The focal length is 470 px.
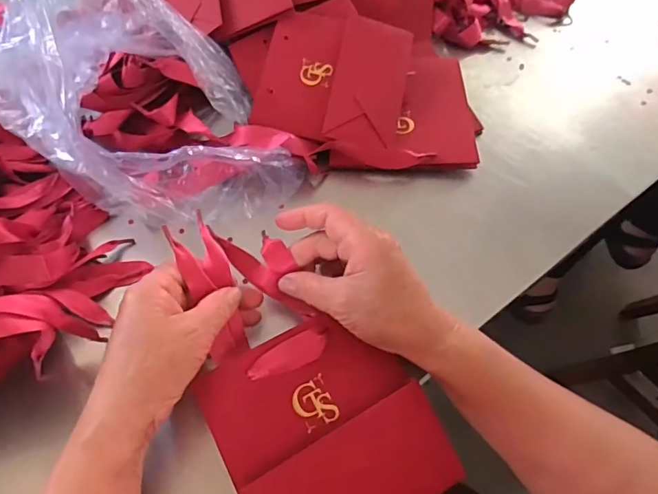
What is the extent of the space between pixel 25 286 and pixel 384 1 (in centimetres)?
45.4

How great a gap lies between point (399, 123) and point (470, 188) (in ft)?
0.306

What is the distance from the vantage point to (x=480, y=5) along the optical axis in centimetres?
57.5

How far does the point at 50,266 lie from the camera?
32.5cm

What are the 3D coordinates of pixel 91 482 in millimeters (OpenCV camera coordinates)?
(-124, 121, 241)

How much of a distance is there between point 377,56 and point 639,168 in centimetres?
27.0

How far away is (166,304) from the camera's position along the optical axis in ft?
0.948

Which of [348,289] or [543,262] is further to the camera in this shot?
[543,262]

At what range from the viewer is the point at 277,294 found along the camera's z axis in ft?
1.193

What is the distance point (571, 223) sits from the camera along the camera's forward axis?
439 millimetres

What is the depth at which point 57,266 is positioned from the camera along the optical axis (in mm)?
333

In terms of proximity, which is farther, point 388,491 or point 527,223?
point 527,223

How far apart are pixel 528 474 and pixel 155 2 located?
18.92 inches

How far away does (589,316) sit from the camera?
1.374 m

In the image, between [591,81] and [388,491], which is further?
[591,81]

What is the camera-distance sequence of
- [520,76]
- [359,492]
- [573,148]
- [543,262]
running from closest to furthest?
[359,492], [543,262], [573,148], [520,76]

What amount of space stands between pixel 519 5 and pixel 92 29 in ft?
1.674

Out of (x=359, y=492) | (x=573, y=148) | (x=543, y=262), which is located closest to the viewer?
(x=359, y=492)

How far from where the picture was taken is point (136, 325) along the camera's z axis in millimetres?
278

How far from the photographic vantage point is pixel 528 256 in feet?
1.398

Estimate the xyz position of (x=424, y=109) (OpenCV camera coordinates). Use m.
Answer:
(0.096, -0.142, 0.481)

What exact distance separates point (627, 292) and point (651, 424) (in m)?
0.410

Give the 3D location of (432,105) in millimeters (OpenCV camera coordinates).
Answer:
(104, -146, 483)
